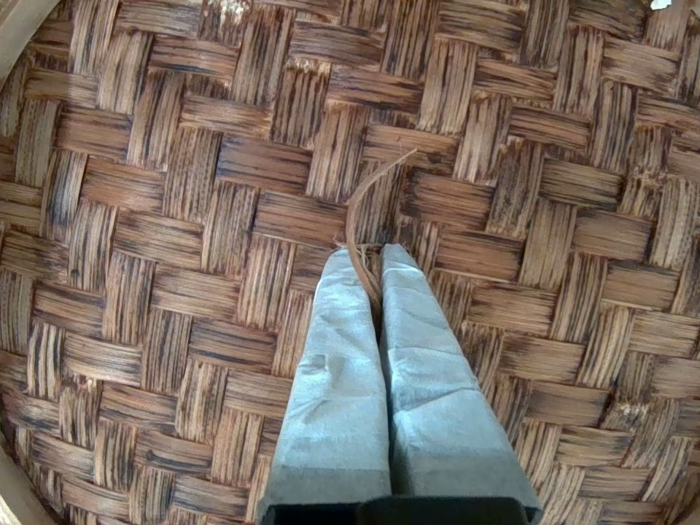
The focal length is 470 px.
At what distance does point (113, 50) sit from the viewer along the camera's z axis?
13.0 cm

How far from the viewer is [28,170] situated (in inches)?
5.37

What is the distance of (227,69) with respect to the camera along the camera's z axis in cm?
12.9

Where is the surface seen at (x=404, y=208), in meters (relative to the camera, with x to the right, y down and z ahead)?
(0.016, -0.016, 0.139)

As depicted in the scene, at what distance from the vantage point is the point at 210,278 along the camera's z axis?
0.450 ft

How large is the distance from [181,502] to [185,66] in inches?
5.37

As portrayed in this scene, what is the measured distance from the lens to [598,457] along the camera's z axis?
0.494 feet

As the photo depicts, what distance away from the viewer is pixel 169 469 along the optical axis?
14.9 centimetres

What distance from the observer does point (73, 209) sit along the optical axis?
0.138m

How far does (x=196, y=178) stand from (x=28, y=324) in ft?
0.241

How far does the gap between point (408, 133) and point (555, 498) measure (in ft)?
0.411

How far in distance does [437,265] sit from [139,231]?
3.52 inches

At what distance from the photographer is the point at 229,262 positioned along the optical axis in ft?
0.449

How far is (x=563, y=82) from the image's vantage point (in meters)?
0.135

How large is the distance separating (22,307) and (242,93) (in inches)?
3.78

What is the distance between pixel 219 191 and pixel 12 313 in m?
0.078

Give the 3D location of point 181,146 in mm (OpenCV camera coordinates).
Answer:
(-49, -33, 132)

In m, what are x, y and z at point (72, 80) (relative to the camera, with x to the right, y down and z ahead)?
(-0.081, -0.053, 0.132)
